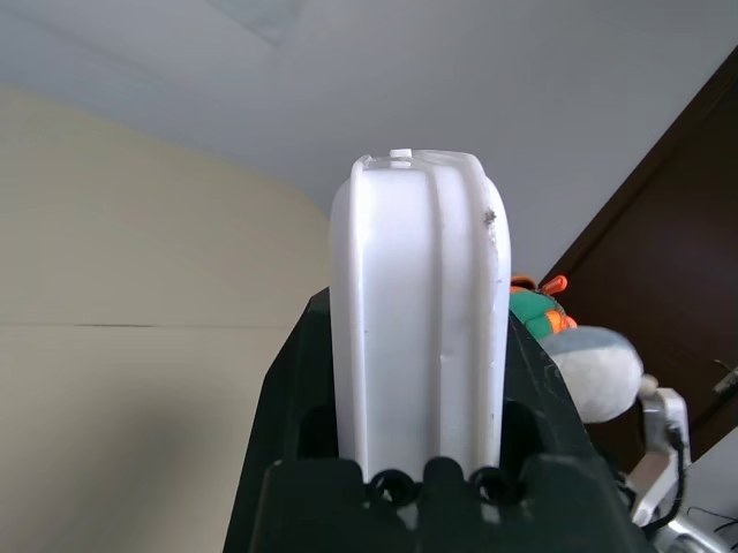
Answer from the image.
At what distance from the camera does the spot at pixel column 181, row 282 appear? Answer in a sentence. The spot at pixel column 181, row 282 sits about 0.56 m away.
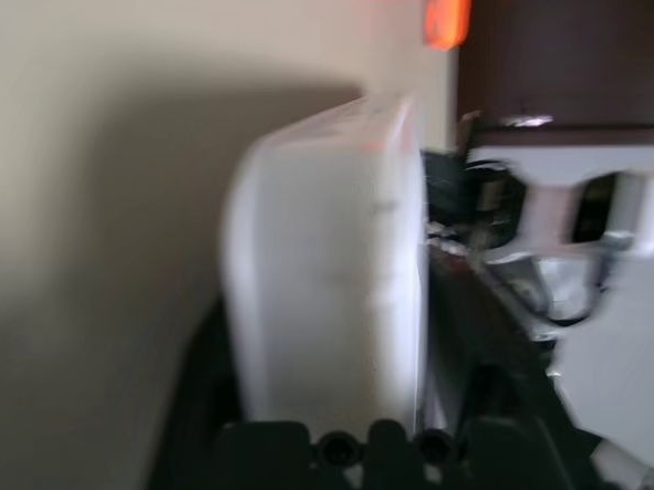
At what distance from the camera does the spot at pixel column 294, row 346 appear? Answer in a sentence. The spot at pixel column 294, row 346 sits about 0.08 m away.
